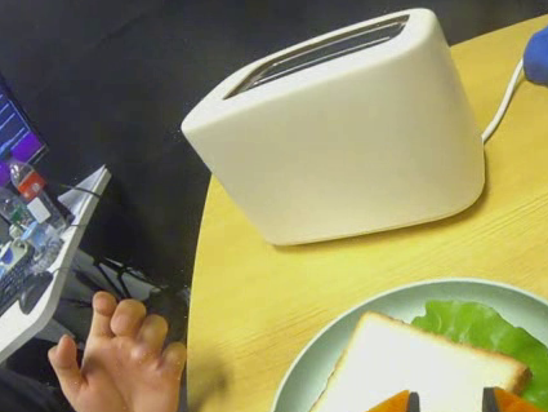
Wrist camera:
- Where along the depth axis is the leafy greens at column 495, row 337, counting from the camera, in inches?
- about 6.8 in
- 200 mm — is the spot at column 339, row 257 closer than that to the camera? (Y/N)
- N
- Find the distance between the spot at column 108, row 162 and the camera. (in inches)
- about 43.7 in
